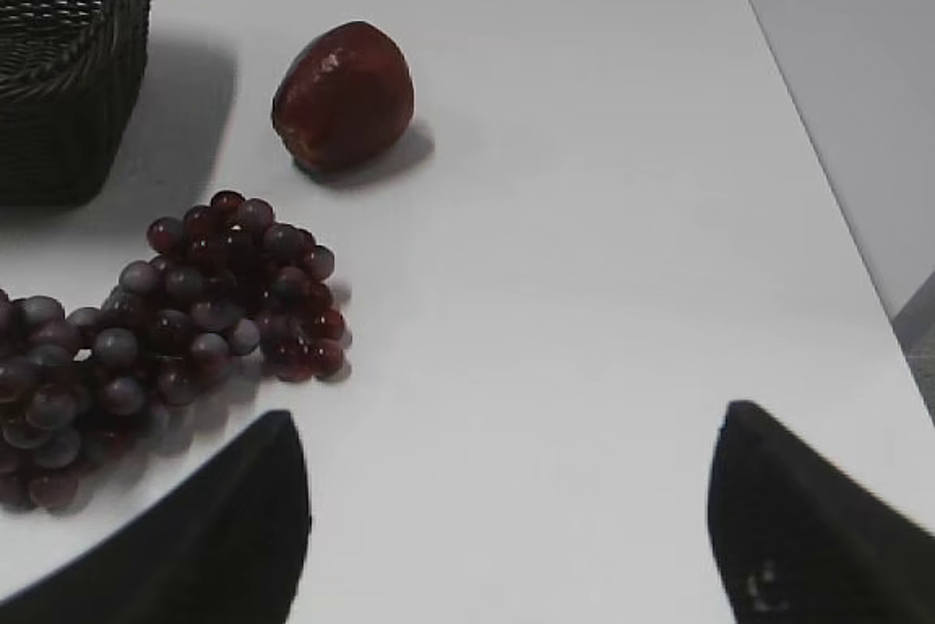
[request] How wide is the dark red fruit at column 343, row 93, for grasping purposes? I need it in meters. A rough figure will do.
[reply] Somewhere near 0.09 meters.
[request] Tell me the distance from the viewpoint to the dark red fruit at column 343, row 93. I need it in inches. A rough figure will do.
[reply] Roughly 18 inches from the viewpoint.
